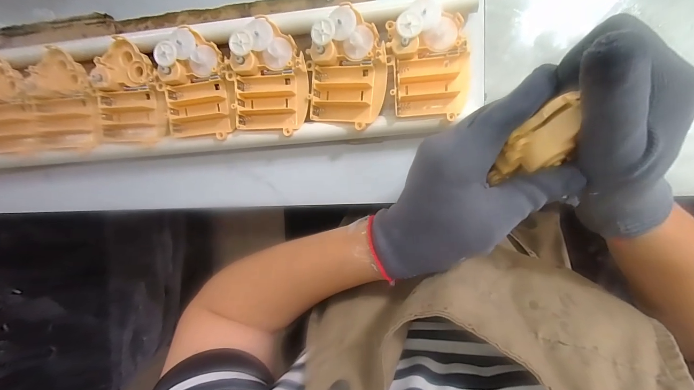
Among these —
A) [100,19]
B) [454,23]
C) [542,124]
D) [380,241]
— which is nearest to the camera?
[542,124]

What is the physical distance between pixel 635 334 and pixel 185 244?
1.07 m

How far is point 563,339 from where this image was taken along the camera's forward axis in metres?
0.18

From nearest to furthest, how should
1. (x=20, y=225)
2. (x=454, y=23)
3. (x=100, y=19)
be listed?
(x=454, y=23), (x=100, y=19), (x=20, y=225)

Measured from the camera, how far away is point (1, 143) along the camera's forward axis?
340 millimetres

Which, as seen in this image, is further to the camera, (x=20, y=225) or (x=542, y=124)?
(x=20, y=225)

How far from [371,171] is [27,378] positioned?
771 millimetres

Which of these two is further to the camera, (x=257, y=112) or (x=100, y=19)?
(x=100, y=19)

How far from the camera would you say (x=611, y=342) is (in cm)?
17.9

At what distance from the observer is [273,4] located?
0.31 meters

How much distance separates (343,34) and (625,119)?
210mm

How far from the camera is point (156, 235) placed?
833mm

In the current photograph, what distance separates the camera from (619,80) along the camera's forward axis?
12.7 cm

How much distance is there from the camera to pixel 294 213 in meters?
0.51

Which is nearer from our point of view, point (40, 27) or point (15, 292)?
point (40, 27)

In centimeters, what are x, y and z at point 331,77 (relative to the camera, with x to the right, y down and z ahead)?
(-1.5, -11.2, 28.6)

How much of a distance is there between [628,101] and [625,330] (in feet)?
0.48

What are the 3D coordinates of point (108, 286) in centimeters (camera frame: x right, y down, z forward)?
(-56.8, 21.7, 71.3)

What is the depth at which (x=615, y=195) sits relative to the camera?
0.538 feet

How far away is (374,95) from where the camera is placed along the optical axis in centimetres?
27.5

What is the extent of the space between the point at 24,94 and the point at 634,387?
0.56m

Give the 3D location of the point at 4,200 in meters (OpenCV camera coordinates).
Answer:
(-0.646, 0.010, 0.565)

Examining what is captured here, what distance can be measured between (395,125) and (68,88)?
1.121ft
